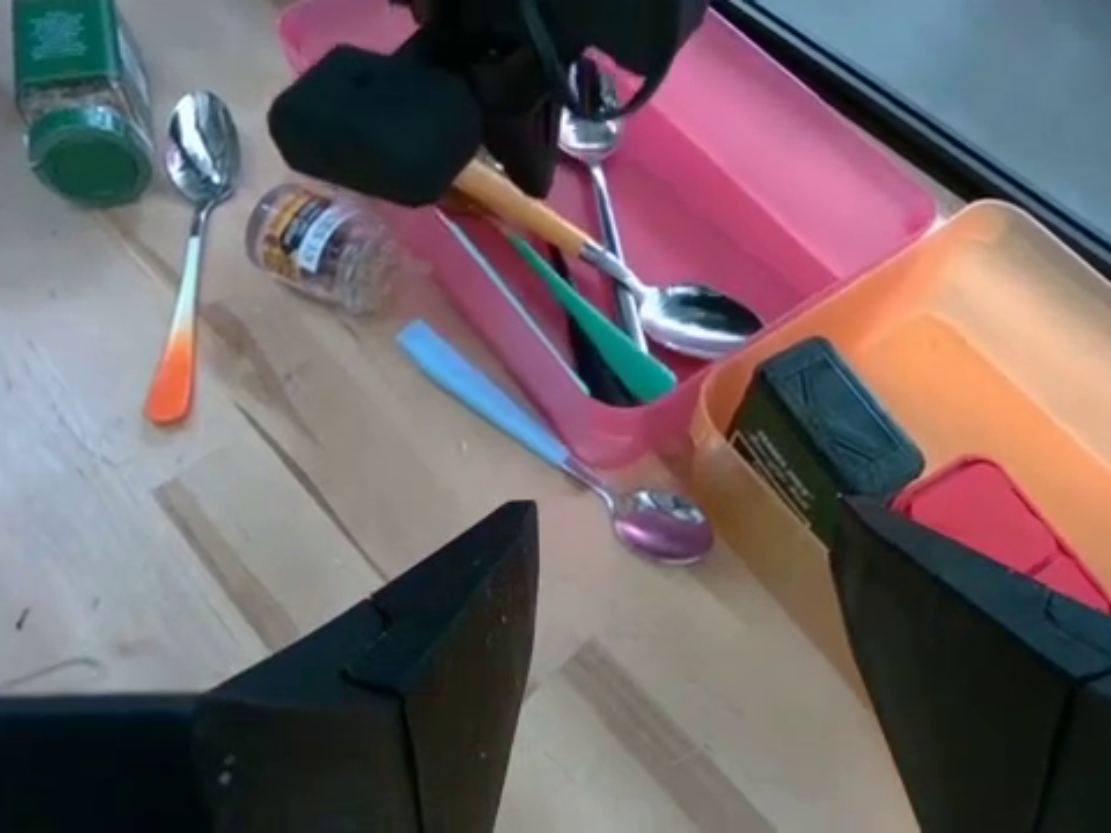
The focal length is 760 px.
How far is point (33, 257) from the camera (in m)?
0.329
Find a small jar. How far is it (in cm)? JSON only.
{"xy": [322, 244], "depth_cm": 30.5}
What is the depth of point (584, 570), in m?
0.291
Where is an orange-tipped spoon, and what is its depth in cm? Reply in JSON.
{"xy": [204, 153], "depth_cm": 34.8}
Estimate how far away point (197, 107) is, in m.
0.350
